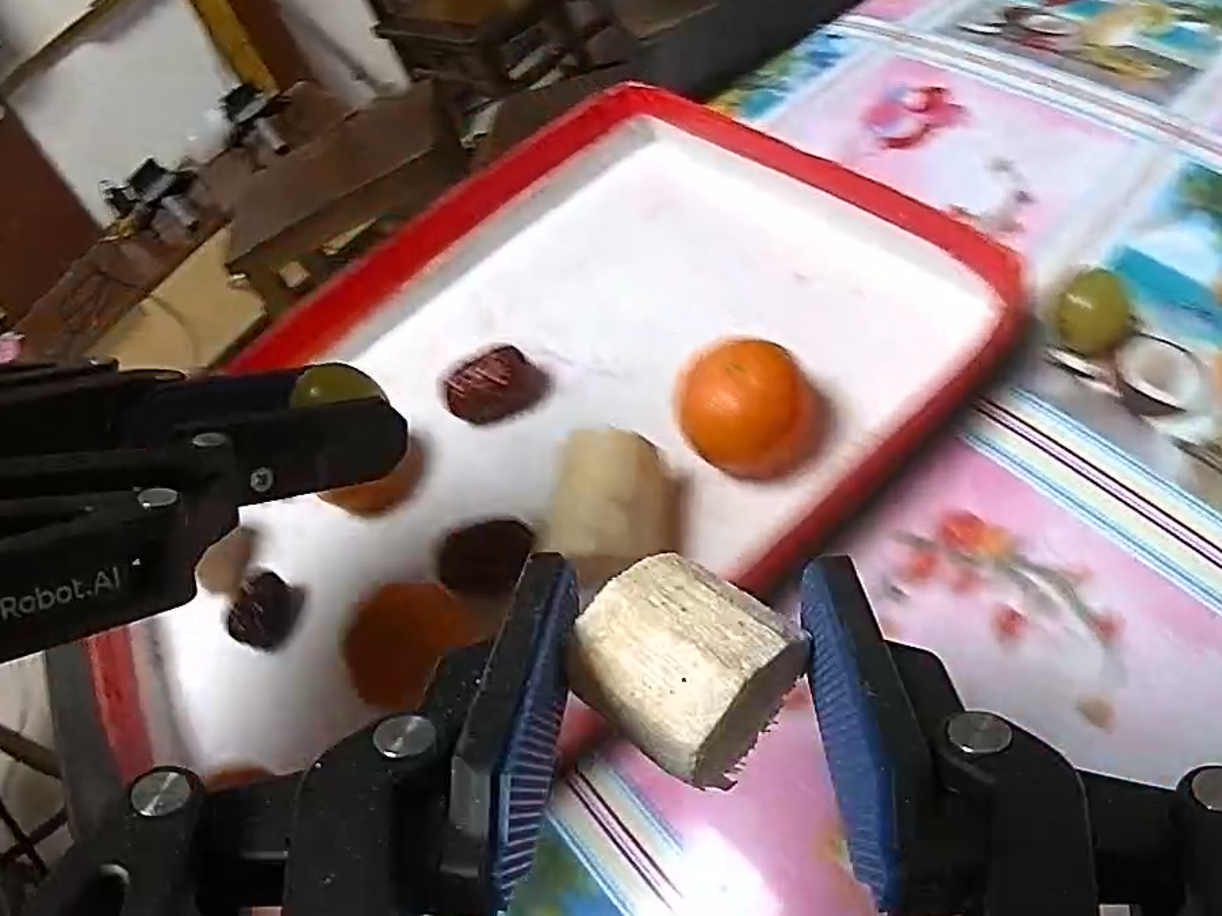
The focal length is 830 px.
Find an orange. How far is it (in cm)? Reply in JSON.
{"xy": [747, 406], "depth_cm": 21.4}
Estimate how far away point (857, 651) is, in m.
0.097
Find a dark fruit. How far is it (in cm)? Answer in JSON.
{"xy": [493, 382], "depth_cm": 26.3}
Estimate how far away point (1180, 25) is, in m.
0.320
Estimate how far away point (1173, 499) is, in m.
0.190
